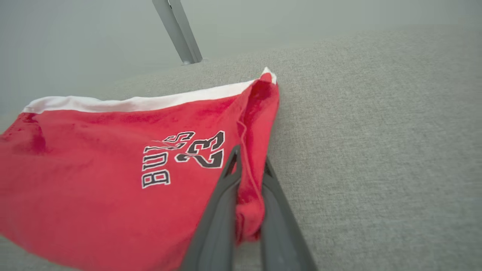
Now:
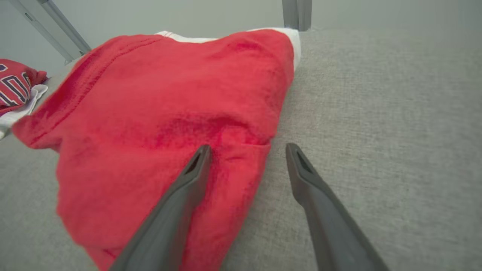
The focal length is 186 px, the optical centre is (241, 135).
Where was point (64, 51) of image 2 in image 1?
out of view
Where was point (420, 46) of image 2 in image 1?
[221, 70]
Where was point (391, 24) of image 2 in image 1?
[257, 48]
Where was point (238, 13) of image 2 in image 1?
[140, 57]
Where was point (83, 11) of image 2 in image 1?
out of view
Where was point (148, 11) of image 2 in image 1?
[54, 67]
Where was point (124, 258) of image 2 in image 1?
on the gripper
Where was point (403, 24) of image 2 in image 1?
[265, 46]
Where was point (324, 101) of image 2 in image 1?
hidden
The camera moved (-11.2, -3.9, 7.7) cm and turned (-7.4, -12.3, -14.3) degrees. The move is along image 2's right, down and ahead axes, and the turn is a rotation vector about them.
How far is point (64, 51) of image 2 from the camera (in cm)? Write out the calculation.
Same point in image 1: out of view, so can't triangulate
Depth by eye ~ 86.2 cm
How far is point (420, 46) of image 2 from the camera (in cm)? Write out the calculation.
Same point in image 1: (221, 70)
Lens distortion: too large to triangulate
Depth by eye ~ 16.5 cm
